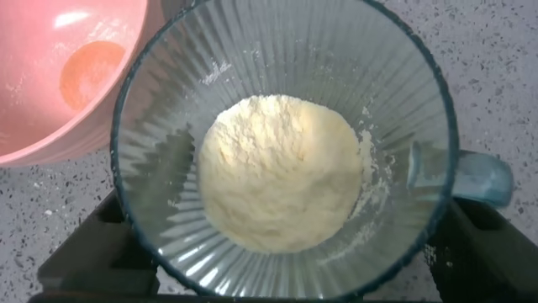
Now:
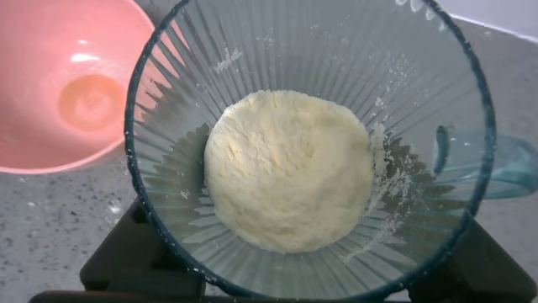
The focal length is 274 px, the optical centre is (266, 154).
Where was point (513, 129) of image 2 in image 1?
out of view
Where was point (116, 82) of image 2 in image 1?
[120, 46]
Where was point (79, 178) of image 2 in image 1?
[95, 173]
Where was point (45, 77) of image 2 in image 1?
[41, 57]
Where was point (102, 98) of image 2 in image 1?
[108, 68]
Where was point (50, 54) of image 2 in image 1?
[39, 26]
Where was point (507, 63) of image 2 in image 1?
out of view
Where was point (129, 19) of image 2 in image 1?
out of view
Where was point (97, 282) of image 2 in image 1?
on the gripper
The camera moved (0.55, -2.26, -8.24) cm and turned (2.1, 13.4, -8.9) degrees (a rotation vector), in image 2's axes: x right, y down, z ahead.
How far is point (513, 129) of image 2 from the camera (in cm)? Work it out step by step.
In image 1: out of view, so can't triangulate
Depth by eye ≈ 32.5 cm
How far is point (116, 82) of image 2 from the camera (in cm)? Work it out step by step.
In image 1: (120, 46)
Lens distortion: small
Corrected for the turn = (120, 46) rotated by (-2.1, -13.4, 8.9) degrees = (50, 11)
Disparity in y = 11 - 82 = -71 px
Pixels from centre = 11 - 154 = -143 px
Depth = (focal length × move down - pixels from centre × move ahead) / disparity = (274 × (-2.26) - (-143) × (-8.24)) / (-71) = (-619.24 - 1178.32) / (-71) = -1797.56 / (-71) = 25.3 cm
